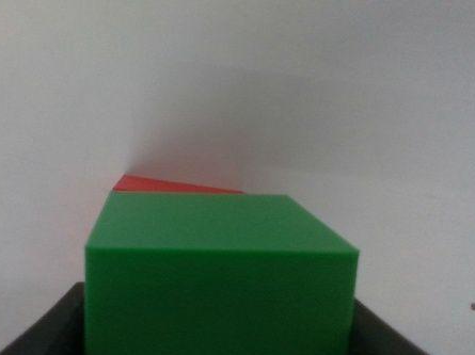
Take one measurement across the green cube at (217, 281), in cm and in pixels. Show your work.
Actual size ≈ 5.7 cm
Edges: (85, 281), (354, 281)
Size in the image = 354 - 85 = 269 px
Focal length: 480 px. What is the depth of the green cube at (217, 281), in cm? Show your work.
Depth = focal length × actual size / size in the image = 480 × 5.7 / 269 = 10.2 cm
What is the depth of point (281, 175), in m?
0.201
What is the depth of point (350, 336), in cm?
9.6
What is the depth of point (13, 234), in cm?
19.5
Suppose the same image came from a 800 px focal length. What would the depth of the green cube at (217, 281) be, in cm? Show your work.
Depth = focal length × actual size / size in the image = 800 × 5.7 / 269 = 17.0 cm
